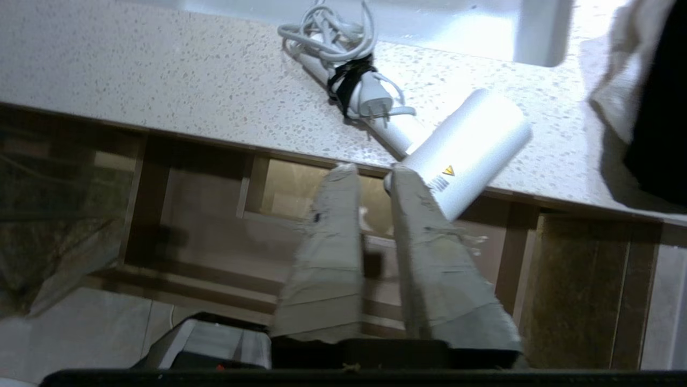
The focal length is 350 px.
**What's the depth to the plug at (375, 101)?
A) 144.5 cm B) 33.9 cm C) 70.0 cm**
B

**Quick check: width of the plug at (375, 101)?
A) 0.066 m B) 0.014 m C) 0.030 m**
C

